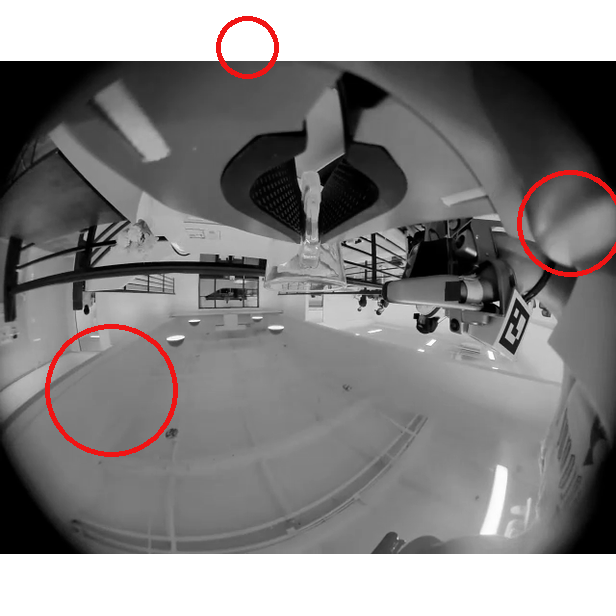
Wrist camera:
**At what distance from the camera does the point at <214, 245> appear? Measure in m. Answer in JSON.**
{"estimate_m": 0.43}

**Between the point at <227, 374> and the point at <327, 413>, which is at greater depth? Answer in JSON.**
{"estimate": "point at <227, 374>"}

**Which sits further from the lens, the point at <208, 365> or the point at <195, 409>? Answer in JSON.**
{"estimate": "point at <208, 365>"}

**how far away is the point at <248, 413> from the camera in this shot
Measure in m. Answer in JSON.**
{"estimate_m": 2.65}

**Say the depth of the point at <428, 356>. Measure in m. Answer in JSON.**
{"estimate_m": 2.41}

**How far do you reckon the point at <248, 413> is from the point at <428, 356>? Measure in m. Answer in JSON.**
{"estimate_m": 4.00}

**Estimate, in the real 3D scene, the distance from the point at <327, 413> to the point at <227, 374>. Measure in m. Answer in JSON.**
{"estimate_m": 3.15}

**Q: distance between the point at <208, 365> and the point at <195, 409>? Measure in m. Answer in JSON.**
{"estimate_m": 2.03}

